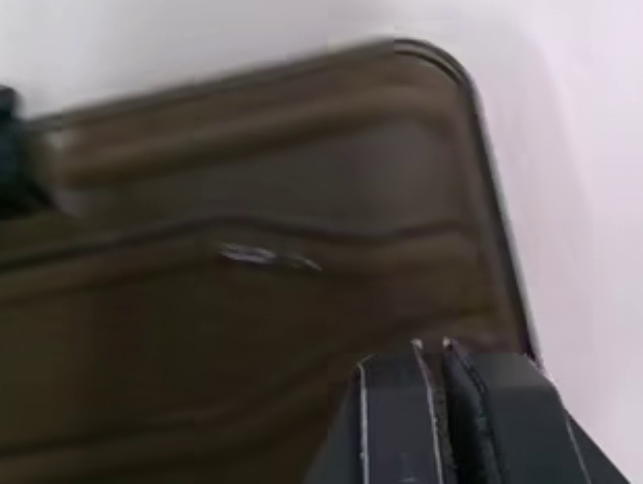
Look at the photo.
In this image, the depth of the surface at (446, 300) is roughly 137 mm.
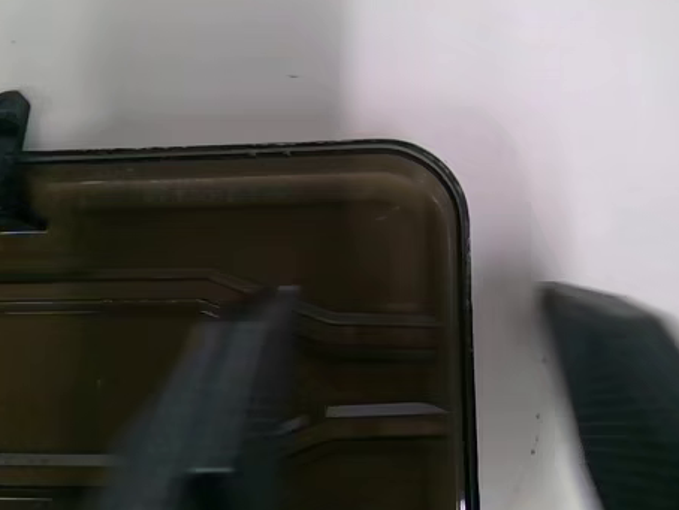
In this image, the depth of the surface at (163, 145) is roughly 113 mm.
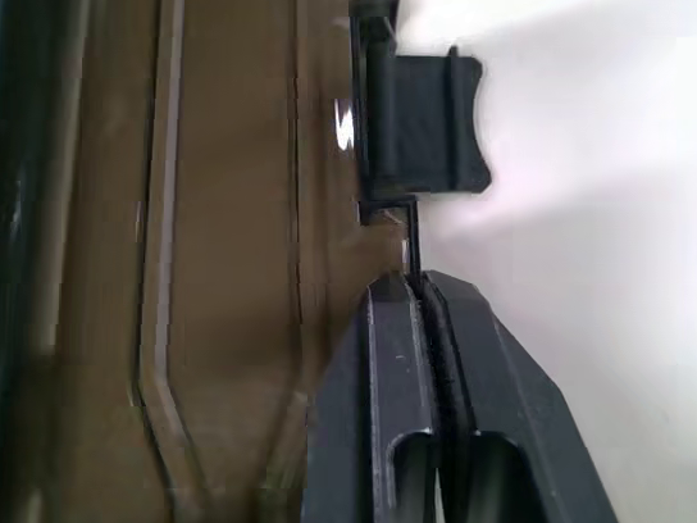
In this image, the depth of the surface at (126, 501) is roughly 85 mm.
